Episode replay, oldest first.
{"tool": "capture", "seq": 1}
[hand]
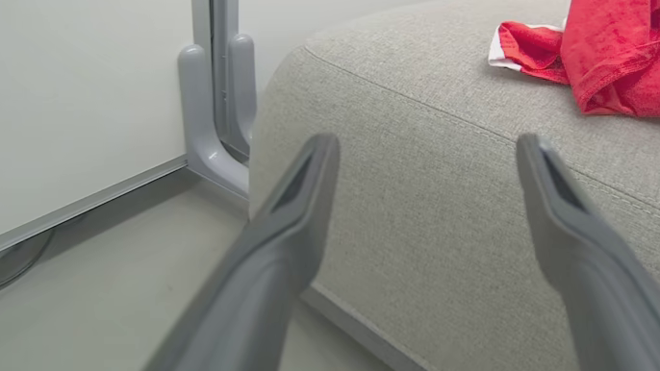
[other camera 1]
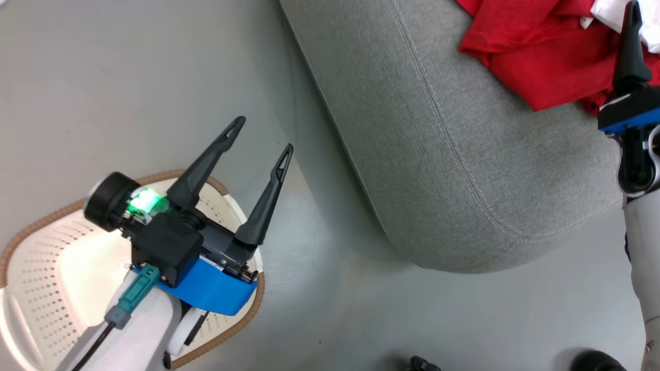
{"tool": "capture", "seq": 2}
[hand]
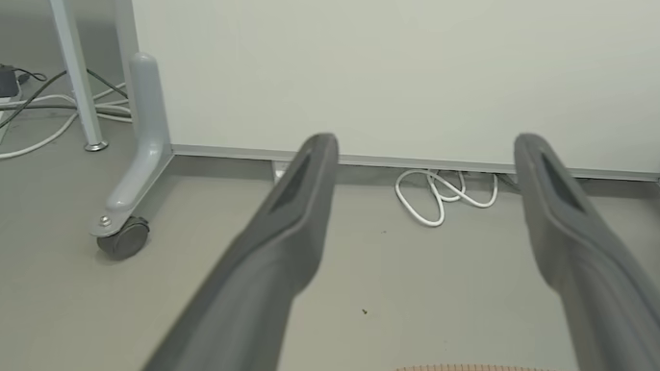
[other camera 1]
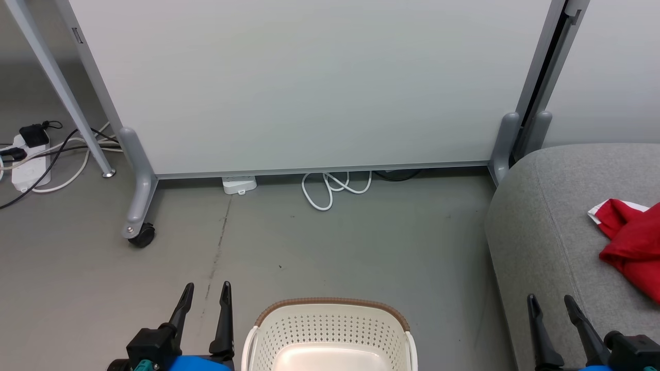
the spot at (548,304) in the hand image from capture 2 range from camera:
27.0 inches
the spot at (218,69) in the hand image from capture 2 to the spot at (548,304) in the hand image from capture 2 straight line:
25.0 inches
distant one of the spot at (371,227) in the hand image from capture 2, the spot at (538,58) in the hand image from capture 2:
The spot at (371,227) in the hand image from capture 2
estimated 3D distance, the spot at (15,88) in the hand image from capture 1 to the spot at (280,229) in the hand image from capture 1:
22.2 inches
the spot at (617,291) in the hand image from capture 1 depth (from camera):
2.3 inches
